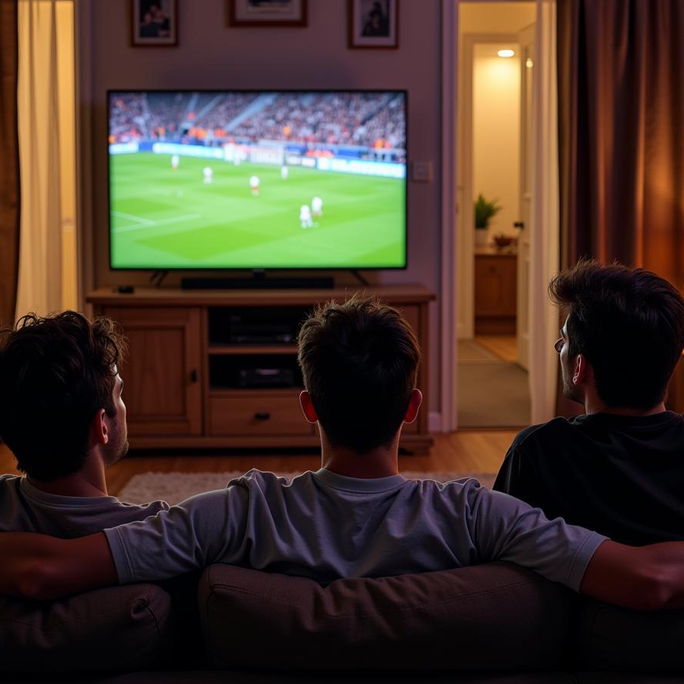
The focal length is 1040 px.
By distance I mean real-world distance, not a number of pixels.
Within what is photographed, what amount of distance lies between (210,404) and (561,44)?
95.8 inches

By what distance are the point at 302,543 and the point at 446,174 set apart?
4183 millimetres

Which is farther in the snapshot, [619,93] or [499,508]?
[619,93]

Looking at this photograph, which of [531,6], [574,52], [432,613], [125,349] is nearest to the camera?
[432,613]

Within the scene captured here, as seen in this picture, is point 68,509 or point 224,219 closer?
point 68,509

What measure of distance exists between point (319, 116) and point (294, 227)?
0.54m

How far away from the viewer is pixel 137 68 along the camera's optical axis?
510 cm

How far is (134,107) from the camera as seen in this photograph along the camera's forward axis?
16.3ft

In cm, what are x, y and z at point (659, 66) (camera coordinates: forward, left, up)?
(497, -153, 133)

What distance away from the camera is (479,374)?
22.8 feet

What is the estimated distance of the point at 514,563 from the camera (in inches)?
45.3

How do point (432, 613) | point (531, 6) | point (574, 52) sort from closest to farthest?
point (432, 613), point (574, 52), point (531, 6)

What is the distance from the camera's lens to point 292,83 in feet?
16.8

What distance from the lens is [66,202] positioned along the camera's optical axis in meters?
6.95

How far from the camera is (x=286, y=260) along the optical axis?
509cm

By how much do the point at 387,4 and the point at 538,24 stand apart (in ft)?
2.45

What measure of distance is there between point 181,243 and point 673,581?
4.19 metres

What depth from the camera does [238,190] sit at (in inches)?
198

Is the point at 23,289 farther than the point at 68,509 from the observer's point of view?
Yes

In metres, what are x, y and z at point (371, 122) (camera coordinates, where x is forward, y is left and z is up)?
(4.98, -0.14, 1.06)

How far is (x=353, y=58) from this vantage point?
16.8ft

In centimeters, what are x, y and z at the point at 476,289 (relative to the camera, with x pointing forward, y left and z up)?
(870, -113, 44)

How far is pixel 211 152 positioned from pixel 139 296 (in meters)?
0.81
